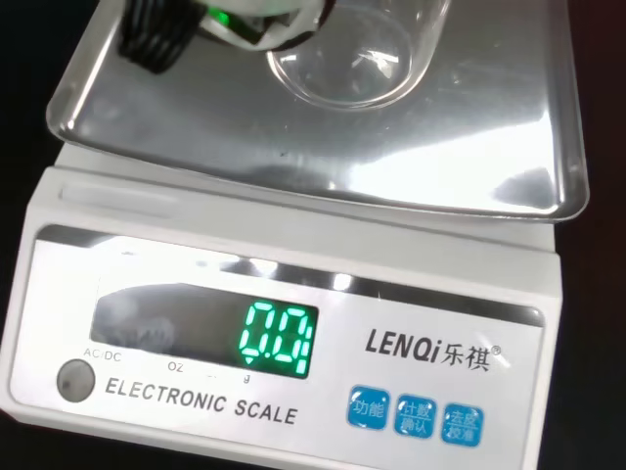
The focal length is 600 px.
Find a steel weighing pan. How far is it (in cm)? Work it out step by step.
Pixel: (490, 128)
Endpoints: (47, 111), (579, 111)
Span in the image = 579 - 47 = 532 px
True span ~ 19.5 cm
Depth = focal length * true span / span in the image = 600 * 19.5 / 532 = 22.0 cm
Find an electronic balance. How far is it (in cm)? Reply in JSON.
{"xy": [303, 323], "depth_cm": 20.8}
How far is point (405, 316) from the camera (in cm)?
20.8
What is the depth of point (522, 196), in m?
0.209
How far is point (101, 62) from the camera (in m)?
0.224
